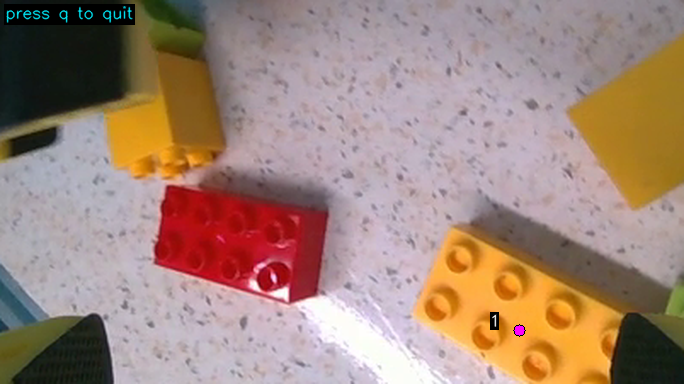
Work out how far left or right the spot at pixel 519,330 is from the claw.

0.047 m right.

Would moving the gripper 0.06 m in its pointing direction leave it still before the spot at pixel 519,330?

Yes.

